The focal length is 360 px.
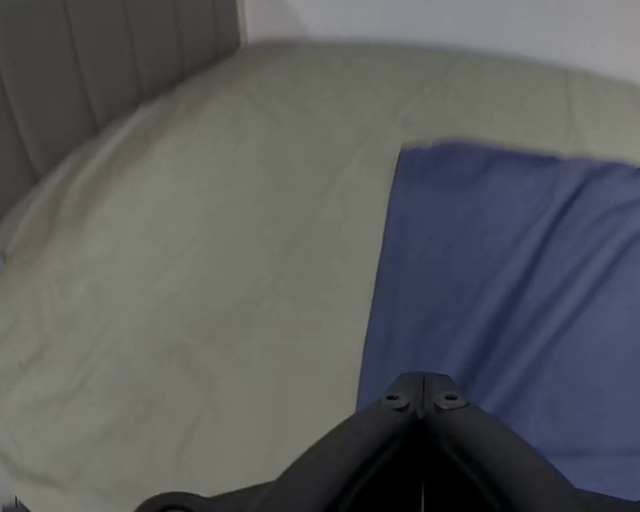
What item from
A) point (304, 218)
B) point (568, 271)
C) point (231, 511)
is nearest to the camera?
point (231, 511)

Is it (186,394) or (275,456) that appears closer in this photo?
(275,456)

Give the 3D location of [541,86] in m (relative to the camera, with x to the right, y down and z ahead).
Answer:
(0.476, -0.382, 0.623)

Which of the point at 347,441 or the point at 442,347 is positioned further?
the point at 442,347

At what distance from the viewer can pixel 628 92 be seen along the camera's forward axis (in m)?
0.625

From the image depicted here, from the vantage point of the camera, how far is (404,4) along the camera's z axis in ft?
2.784

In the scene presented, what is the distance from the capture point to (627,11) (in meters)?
0.580

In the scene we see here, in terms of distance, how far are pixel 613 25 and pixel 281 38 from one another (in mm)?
1057

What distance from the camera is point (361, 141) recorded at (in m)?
0.483

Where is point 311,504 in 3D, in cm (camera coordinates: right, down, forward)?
(-0.5, 4.6, 5.8)

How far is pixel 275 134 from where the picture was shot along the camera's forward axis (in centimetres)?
52.1

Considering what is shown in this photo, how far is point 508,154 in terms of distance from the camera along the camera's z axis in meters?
0.407

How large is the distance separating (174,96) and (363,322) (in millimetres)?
696

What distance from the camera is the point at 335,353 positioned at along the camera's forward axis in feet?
0.876

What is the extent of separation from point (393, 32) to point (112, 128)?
2.664ft

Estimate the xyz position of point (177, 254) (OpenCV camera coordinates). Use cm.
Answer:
(-14.9, 0.1, 36.3)

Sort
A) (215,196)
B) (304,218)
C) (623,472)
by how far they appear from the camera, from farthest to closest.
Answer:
(215,196) > (304,218) > (623,472)

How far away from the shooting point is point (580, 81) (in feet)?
2.173

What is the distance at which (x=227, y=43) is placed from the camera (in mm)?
961

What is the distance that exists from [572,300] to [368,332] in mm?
183

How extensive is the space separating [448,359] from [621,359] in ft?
0.489

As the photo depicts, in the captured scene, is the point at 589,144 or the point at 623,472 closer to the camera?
the point at 623,472

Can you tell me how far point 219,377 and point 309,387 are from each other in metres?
0.071
